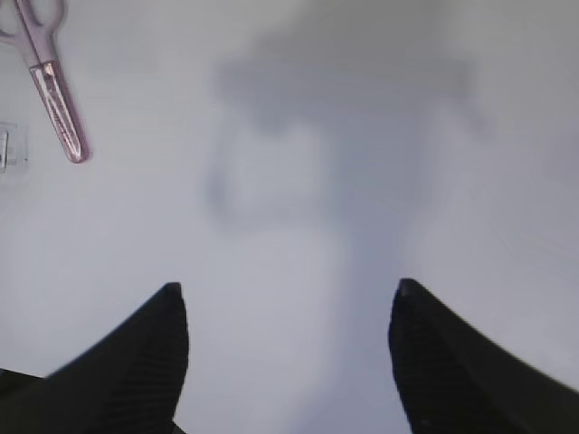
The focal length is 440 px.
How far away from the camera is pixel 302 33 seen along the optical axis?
0.978 feet

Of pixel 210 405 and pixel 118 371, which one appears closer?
pixel 118 371

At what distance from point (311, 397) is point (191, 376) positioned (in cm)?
9.0

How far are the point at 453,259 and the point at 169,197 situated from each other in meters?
0.20

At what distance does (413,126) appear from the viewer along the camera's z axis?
0.30 metres

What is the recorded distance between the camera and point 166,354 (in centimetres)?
10.0

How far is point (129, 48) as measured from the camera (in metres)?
0.30

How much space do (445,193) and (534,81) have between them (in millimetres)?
93

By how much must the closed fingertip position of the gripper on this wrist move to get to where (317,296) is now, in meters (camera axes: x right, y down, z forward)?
(0.020, 0.043, 0.198)

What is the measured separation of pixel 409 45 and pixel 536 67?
8.6 cm

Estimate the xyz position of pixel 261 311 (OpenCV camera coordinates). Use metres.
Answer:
(-0.021, 0.080, 0.321)

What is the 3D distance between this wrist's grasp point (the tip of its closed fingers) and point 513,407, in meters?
0.07

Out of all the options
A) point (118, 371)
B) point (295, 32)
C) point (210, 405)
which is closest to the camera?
point (118, 371)

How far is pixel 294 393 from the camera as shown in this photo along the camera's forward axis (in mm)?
328

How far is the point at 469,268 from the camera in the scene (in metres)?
0.31

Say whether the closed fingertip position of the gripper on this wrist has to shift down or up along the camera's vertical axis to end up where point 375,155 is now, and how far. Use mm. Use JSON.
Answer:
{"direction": "up", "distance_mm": 56}

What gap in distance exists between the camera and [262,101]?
30.4 centimetres

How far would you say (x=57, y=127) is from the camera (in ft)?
1.01

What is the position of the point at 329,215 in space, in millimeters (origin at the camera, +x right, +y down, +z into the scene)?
(27, 11, 312)

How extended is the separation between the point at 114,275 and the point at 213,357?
9.3cm

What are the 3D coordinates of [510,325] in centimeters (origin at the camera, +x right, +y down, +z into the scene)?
(15.6, 8.9, 31.8)

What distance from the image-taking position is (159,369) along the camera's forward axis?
3.76 inches

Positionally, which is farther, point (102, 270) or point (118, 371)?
point (102, 270)

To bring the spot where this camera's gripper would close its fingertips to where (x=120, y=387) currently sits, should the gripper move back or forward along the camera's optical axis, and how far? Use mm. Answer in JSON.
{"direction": "back", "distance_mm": 46}

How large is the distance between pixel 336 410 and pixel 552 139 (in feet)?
0.80

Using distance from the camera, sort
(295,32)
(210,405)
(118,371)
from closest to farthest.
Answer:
(118,371) < (295,32) < (210,405)

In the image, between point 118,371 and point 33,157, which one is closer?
point 118,371
